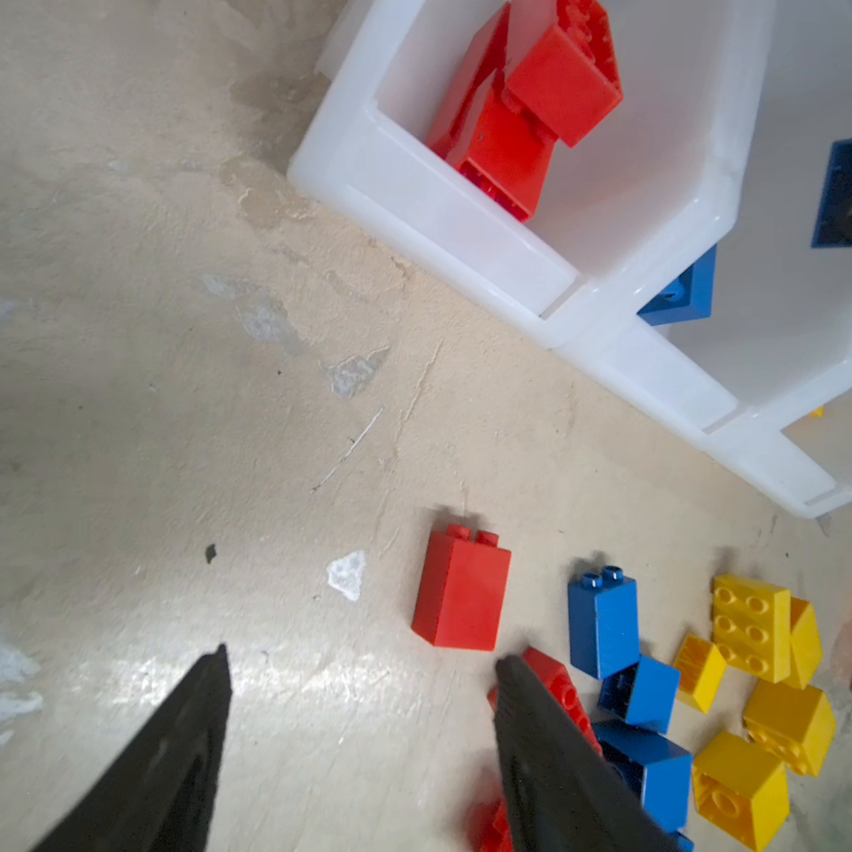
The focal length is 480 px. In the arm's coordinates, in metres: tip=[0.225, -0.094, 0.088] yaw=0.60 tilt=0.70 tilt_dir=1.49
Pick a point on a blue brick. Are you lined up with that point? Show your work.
Blue brick: pixel (650, 761)
Going straight down, the gripper lands at: (249, 585)
Gap right in the picture ≈ 0.181 m
Gap up in the picture ≈ -0.092 m
Picture right, in the arm's axes = (cos(yaw), sin(yaw)) = (cos(0.60), sin(0.60)) = (0.825, 0.565)
Picture up, in the arm's axes = (-sin(yaw), cos(yaw)) = (-0.565, 0.825)
Move = gap right * picture right + gap up * picture up = 0.181 * (0.825, 0.565) + (-0.092) * (-0.565, 0.825) = (0.201, 0.026) m
New position = tip + move = (0.225, -0.094) + (0.201, 0.026) = (0.426, -0.068) m
Distance to move = sqrt(0.201^2 + 0.026^2) = 0.203 m
Lined up (within 0.02 m)? 0.203 >= 0.02, so no
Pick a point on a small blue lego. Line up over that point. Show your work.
Small blue lego: pixel (603, 596)
Going straight down, the gripper lands at: (249, 585)
Gap right in the picture ≈ 0.165 m
Gap up in the picture ≈ -0.023 m
Picture right, in the arm's axes = (cos(yaw), sin(yaw)) = (cos(0.60), sin(0.60)) = (0.825, 0.565)
Picture up, in the arm's axes = (-sin(yaw), cos(yaw)) = (-0.565, 0.825)
Move = gap right * picture right + gap up * picture up = 0.165 * (0.825, 0.565) + (-0.023) * (-0.565, 0.825) = (0.149, 0.074) m
New position = tip + move = (0.225, -0.094) + (0.149, 0.074) = (0.374, -0.020) m
Distance to move = sqrt(0.149^2 + 0.074^2) = 0.166 m
Already lined up (within 0.02 m)? 0.166 >= 0.02, so no
